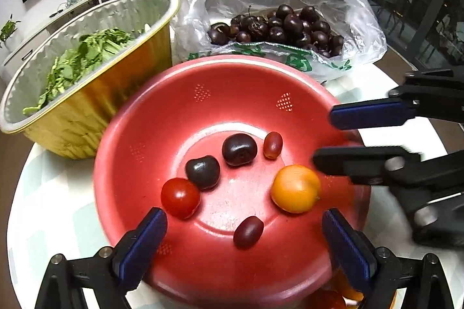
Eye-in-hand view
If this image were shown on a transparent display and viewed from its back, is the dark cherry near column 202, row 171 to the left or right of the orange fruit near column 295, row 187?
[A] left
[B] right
[B]

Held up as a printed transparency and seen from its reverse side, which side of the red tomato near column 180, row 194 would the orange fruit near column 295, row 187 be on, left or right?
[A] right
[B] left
[B]

